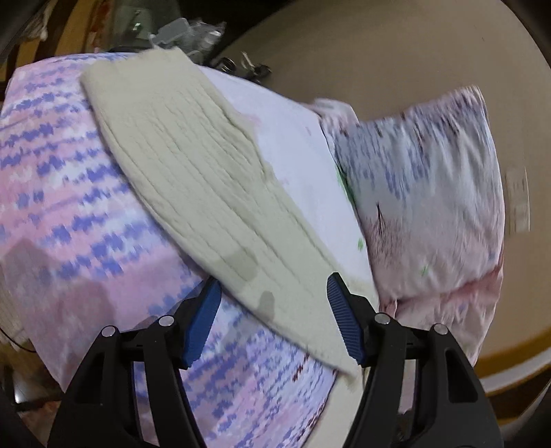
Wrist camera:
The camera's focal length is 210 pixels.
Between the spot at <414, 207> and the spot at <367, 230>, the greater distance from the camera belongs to the spot at <367, 230>.
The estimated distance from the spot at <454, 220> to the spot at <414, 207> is 93 millimeters.
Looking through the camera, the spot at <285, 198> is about 196 millimeters away.
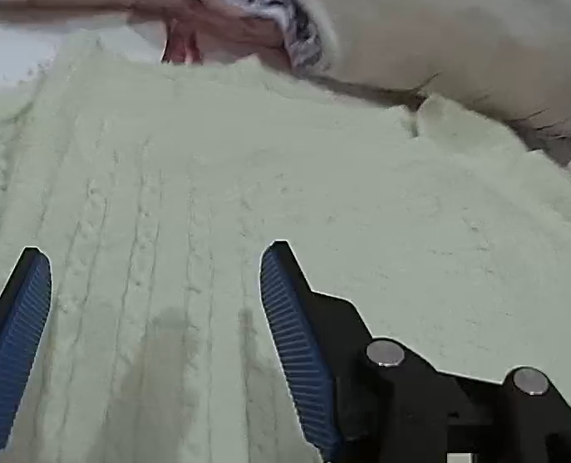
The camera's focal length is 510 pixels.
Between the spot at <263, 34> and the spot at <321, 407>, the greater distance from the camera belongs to the spot at <263, 34>.
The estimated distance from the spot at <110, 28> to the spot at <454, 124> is 205 millimeters.
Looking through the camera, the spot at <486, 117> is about 350 millimeters away.
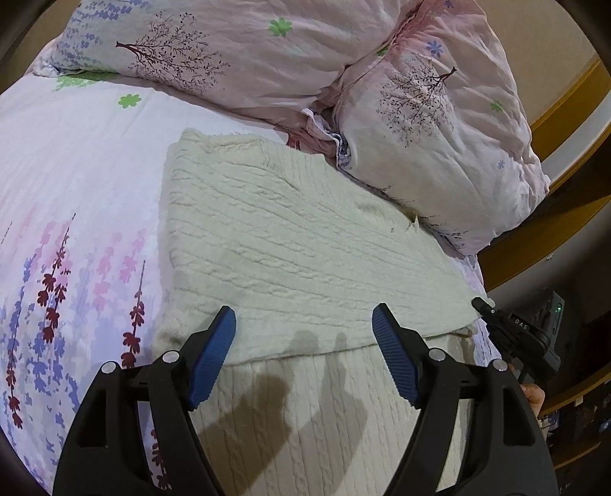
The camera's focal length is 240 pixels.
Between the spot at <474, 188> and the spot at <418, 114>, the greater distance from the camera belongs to the spot at <474, 188>.
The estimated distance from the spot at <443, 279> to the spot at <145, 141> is 423 millimeters.
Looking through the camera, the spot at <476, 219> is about 357 millimeters away.
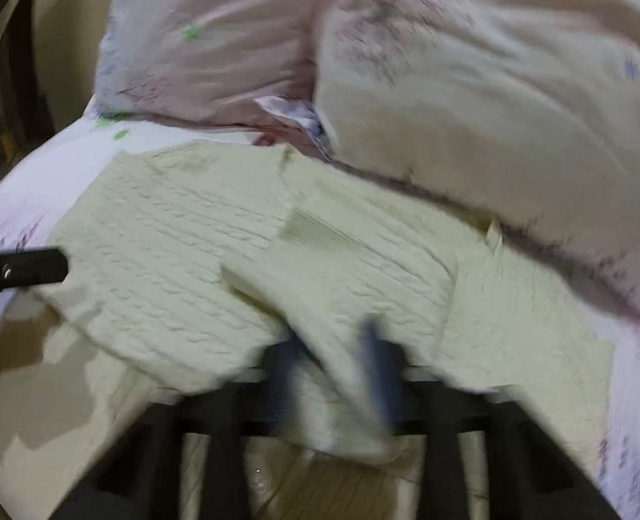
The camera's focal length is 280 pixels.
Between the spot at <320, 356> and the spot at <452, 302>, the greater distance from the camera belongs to the spot at <452, 302>.
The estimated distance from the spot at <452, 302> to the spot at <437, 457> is 126 millimeters.
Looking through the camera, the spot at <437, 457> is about 46 millimeters away.
